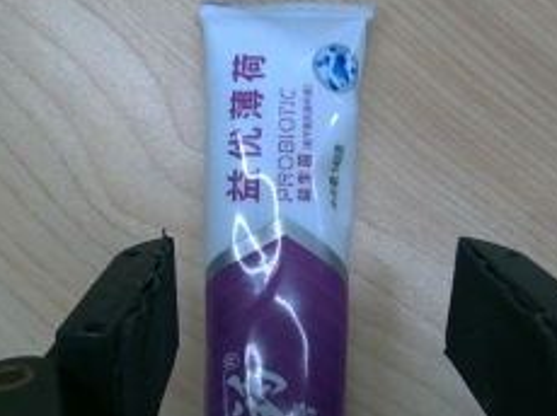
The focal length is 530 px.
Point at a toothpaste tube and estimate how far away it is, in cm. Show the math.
Position in the image: (284, 47)
Edge pixels: (207, 267), (345, 267)
Apparent size = 345 - 207 = 138 px
True size: about 3.2 cm
Depth = focal length * true size / apparent size = 530 * 3.2 / 138 = 12.3 cm
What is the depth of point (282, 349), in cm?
11.7
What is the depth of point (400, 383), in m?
0.14
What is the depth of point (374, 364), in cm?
13.8
